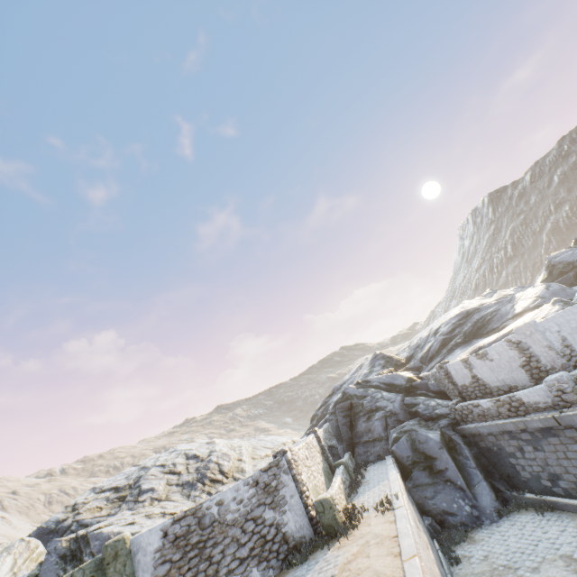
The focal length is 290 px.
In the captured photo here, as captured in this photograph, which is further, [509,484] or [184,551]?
[509,484]

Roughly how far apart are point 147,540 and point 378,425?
44.0ft

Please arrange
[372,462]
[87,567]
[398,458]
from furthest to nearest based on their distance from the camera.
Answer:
[372,462] → [398,458] → [87,567]

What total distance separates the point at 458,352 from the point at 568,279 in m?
14.0

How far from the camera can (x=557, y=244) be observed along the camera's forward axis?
77.3 m

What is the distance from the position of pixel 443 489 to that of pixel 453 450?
6.65ft

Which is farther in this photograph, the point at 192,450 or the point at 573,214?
the point at 573,214

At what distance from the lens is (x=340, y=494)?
12461 mm

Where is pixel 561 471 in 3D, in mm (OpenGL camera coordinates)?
(10531, -7085, -11141)

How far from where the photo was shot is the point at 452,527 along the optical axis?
44.0 feet

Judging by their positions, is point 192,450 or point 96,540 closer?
point 96,540

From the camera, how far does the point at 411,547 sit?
697 centimetres

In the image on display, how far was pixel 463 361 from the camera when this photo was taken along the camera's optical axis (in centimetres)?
1559

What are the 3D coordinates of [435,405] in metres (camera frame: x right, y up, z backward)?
(8.89, -7.08, -17.50)

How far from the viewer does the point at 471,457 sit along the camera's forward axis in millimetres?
14508

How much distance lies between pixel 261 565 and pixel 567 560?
31.8 feet

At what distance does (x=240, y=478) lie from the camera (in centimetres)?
1634

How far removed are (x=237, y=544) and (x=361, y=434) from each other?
38.4 ft

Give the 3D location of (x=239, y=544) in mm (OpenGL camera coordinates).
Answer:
(-1646, -8592, -9664)

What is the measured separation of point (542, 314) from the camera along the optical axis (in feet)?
55.2

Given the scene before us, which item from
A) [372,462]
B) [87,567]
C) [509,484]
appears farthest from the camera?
[372,462]

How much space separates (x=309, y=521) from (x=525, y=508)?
956 centimetres

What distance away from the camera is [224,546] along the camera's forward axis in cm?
954
